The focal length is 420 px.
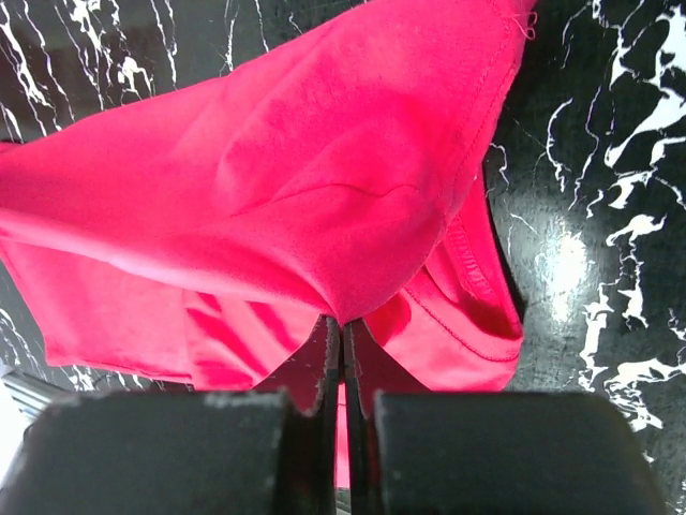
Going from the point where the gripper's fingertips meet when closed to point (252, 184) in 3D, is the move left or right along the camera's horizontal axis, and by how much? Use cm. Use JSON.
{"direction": "left", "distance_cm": 4.9}

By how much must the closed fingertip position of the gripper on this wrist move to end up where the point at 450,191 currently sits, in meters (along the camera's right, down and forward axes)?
(0.046, -0.050, 0.031)

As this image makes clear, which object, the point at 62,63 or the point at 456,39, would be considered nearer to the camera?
the point at 456,39

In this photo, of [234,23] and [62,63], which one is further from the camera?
[62,63]

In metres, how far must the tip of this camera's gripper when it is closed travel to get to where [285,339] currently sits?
0.18

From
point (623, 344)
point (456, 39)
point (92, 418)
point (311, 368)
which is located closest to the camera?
point (92, 418)

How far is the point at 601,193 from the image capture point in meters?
0.19

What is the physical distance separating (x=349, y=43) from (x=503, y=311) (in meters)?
0.15

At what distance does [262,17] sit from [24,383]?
742 millimetres

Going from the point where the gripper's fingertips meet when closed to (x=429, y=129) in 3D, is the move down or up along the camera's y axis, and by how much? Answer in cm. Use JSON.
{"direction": "up", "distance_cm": 7.7}

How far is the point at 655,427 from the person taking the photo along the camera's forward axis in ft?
0.72

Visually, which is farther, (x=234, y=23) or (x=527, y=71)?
(x=234, y=23)

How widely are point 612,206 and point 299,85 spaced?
0.15m

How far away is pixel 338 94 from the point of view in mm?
194

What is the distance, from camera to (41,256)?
0.45 metres

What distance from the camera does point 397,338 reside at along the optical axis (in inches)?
10.32

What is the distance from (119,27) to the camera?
277 mm

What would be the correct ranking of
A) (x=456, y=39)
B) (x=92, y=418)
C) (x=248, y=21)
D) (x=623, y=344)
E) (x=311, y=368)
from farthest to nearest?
1. (x=248, y=21)
2. (x=623, y=344)
3. (x=456, y=39)
4. (x=311, y=368)
5. (x=92, y=418)

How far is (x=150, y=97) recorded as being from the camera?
29.0 cm

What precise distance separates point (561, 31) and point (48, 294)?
0.55 meters

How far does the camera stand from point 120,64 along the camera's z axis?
29.1 centimetres

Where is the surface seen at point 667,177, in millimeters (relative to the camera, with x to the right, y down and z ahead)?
(134, -35, 173)

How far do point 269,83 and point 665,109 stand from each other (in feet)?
0.58

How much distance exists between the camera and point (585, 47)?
16.8 centimetres

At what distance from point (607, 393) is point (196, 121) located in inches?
10.89

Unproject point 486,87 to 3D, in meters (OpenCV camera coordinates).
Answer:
(0.058, -0.073, 0.174)

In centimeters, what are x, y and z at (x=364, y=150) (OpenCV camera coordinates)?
(0.8, -4.9, 18.3)
